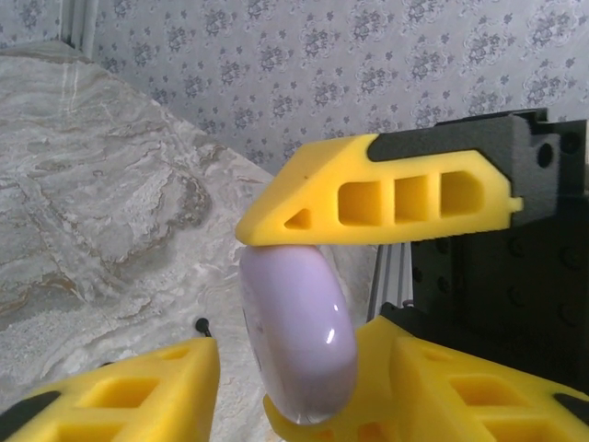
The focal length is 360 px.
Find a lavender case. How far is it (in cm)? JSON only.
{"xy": [299, 341], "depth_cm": 7.0}
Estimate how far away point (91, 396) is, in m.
0.062
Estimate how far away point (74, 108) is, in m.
0.554
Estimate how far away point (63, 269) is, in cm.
38.0
